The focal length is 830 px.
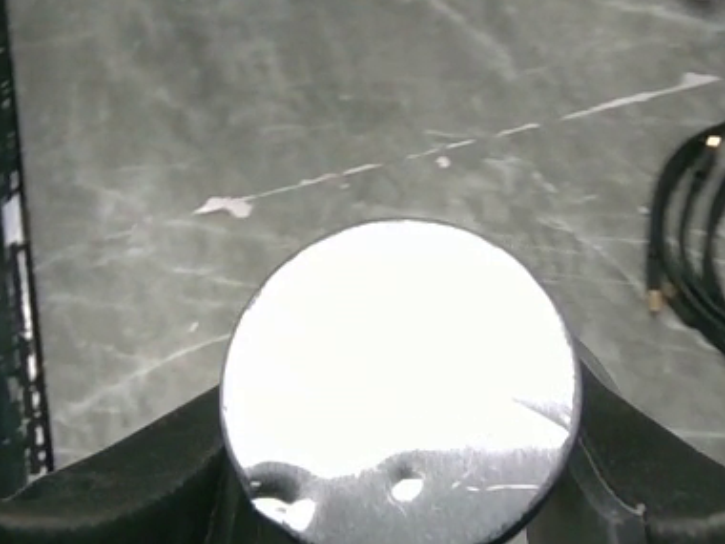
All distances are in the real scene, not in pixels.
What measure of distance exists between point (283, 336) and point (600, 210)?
42.4 cm

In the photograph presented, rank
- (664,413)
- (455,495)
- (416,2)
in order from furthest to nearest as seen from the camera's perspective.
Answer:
(416,2) > (664,413) > (455,495)

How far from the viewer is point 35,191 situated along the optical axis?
53.6cm

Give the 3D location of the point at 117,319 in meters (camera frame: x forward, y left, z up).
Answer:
(0.507, 0.142, -0.027)

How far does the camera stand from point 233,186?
0.516 m

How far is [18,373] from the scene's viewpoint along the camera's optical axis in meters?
0.507

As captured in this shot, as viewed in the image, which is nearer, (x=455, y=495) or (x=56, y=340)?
(x=455, y=495)

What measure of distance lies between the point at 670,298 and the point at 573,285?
0.055 meters

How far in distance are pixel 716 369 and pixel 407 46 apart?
0.270 m

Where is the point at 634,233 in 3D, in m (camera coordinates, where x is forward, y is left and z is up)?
(0.470, -0.159, 0.022)

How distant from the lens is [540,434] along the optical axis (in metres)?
0.074

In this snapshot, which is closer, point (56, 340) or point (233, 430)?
point (233, 430)

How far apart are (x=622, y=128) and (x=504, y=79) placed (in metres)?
0.079

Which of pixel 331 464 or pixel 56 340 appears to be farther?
pixel 56 340

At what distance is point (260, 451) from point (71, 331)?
460 millimetres

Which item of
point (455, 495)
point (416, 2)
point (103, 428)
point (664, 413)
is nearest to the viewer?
point (455, 495)

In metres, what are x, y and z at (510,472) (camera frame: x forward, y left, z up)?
(0.073, -0.013, -0.018)

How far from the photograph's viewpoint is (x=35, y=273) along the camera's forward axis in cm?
52.2

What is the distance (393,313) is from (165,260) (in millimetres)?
449

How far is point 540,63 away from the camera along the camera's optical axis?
504 millimetres

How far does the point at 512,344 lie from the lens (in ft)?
0.253

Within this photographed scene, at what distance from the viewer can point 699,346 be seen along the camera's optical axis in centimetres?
44.9

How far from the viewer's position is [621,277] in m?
0.465
